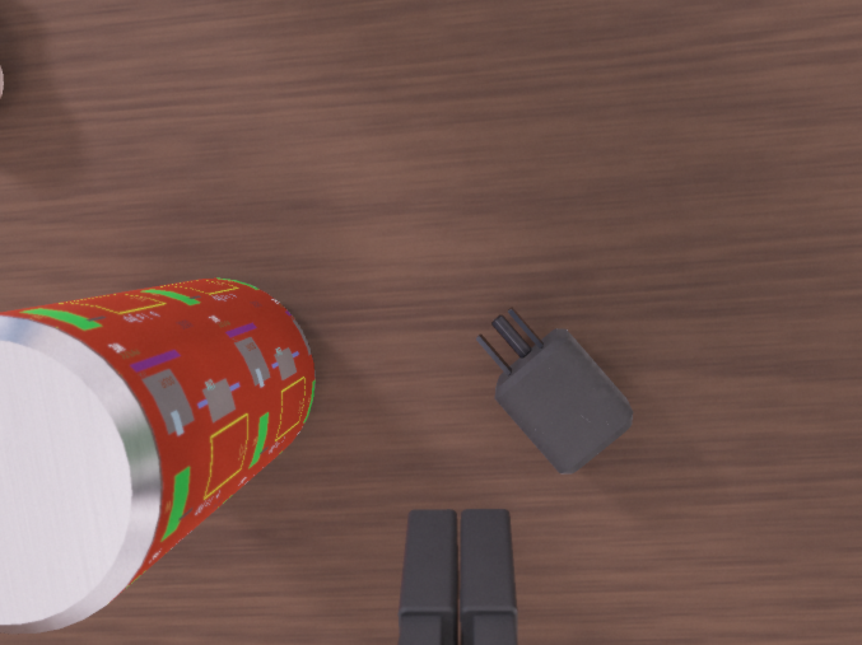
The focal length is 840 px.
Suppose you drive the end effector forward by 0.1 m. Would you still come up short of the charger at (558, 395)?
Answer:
Nope.
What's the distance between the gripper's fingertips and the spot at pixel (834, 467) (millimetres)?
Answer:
157 mm.
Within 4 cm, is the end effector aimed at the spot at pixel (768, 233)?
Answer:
Nope.
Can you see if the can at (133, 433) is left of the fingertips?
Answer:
Yep.
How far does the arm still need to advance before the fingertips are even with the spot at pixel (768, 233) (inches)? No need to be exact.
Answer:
5 in.
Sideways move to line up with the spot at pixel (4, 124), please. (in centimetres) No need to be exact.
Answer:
Left by 16 cm.
